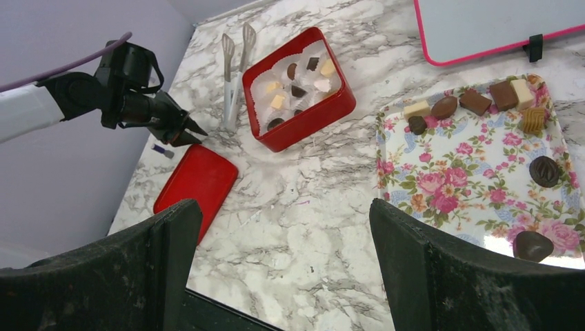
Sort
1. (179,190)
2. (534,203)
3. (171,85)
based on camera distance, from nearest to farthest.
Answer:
(534,203) < (179,190) < (171,85)

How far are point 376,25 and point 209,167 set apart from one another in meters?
0.44

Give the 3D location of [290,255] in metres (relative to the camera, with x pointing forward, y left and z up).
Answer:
(0.472, 0.006, -0.139)

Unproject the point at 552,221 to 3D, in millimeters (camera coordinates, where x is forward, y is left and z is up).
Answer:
(322, -281, -58)

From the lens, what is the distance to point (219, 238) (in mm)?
559

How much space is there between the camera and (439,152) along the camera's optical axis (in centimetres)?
41.0

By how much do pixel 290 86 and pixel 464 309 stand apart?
0.56 meters

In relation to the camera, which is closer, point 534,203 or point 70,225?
point 534,203

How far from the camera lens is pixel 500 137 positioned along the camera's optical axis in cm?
38.0

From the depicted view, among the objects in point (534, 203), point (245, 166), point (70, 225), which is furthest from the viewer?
point (70, 225)

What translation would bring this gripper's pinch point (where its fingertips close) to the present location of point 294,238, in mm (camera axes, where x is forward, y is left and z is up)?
(330, -6, -94)

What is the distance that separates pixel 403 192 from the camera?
41.6 cm

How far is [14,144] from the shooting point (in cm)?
63.6

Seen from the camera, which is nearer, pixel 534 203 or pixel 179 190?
pixel 534 203

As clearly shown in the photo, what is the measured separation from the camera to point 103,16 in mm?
770

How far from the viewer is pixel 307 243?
46.4cm

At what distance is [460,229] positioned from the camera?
364 mm

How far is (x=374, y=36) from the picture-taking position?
21.80 inches

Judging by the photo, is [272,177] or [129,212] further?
[129,212]

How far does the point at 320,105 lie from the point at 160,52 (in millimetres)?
668

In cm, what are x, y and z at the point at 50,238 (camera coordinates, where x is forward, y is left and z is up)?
(69.7, 57.6, -16.7)

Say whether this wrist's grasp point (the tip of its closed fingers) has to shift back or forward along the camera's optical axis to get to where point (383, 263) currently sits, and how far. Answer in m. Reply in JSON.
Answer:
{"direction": "back", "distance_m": 0.023}

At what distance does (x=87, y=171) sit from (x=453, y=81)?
2.750ft

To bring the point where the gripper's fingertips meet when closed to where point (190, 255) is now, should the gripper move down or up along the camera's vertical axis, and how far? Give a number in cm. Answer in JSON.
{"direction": "down", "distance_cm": 2.1}

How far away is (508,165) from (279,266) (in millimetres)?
346

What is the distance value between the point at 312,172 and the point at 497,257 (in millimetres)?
433

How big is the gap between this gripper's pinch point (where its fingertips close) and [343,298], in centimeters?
31.1
